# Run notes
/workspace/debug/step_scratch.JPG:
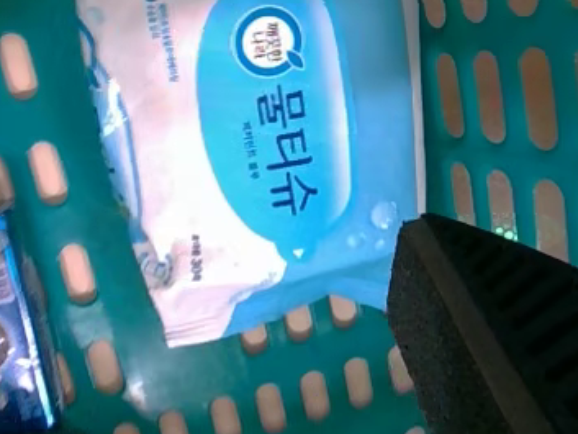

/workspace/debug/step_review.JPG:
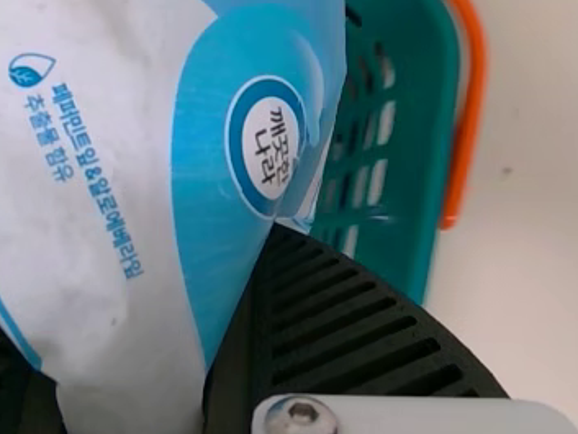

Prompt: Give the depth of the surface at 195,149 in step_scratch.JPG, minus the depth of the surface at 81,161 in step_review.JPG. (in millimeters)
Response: 108mm.

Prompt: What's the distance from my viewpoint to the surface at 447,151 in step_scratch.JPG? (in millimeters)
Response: Roughly 207mm.

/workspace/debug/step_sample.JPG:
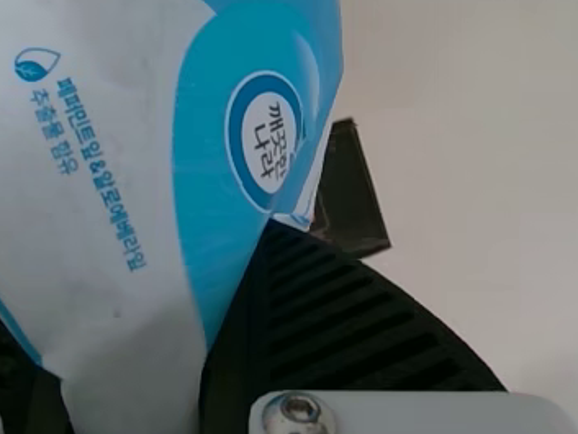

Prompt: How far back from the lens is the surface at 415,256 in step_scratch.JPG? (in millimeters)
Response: Roughly 111mm.

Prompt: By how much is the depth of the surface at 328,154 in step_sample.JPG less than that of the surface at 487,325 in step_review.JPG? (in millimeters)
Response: 54mm.

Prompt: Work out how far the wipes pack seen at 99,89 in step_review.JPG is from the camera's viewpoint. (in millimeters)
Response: Roughly 78mm.

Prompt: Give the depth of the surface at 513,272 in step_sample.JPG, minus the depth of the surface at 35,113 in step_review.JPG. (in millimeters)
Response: 228mm.

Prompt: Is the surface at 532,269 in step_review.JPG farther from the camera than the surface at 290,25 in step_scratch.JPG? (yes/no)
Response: Yes.

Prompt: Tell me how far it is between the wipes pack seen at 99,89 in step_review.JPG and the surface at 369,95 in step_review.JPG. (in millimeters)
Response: Roughly 258mm.

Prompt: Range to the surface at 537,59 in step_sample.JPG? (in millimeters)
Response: Roughly 300mm.

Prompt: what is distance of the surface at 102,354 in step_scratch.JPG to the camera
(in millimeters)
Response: Roughly 230mm.

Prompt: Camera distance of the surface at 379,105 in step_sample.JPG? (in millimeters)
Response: Roughly 280mm.

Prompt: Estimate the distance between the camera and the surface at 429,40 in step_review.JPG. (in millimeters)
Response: Roughly 284mm.

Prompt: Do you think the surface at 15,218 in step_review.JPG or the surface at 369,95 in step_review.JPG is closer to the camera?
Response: The surface at 15,218 in step_review.JPG.

